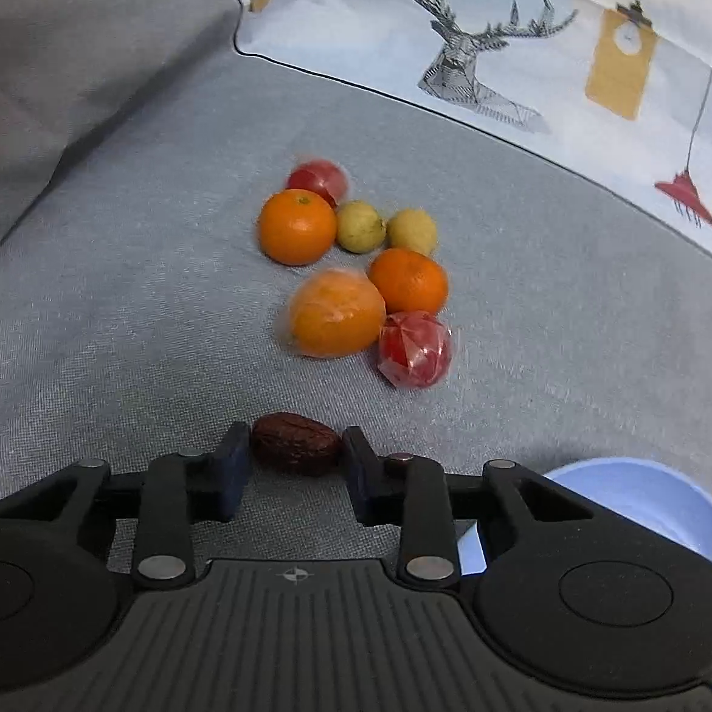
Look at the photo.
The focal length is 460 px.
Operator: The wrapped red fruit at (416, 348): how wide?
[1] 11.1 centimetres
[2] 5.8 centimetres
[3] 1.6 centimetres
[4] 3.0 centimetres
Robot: [4]
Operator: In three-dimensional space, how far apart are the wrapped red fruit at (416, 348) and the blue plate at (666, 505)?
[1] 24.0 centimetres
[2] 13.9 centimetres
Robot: [2]
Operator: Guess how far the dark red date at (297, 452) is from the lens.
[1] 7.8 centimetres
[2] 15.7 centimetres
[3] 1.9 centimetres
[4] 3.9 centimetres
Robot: [2]
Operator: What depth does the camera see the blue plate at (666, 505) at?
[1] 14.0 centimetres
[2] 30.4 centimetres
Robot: [1]
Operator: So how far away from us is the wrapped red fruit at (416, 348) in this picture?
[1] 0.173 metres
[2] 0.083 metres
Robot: [1]
